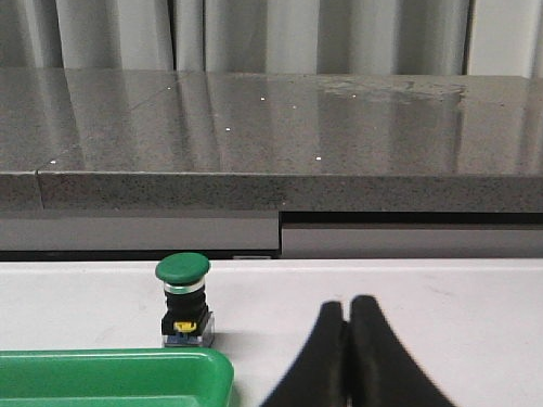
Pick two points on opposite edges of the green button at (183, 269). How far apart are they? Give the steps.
Actual span ~ 3.7 cm
Opposite edges: (156, 269), (208, 269)
Span in the image = 208 - 156 = 52 px
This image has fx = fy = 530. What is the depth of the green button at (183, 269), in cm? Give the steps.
Distance from the camera = focal length * actual span / span in the image = 530 * 3.7 / 52 = 37.7 cm
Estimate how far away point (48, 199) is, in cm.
51.8
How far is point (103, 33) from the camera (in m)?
1.122
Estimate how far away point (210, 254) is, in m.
0.567
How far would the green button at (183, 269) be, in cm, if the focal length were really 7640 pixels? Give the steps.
Distance from the camera = focal length * actual span / span in the image = 7640 * 3.7 / 52 = 543.6 cm
